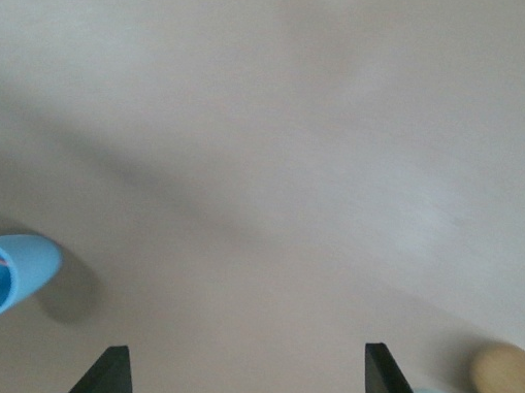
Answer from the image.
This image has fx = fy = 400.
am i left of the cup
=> No.
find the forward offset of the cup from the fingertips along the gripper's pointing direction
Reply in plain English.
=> About 277 mm.
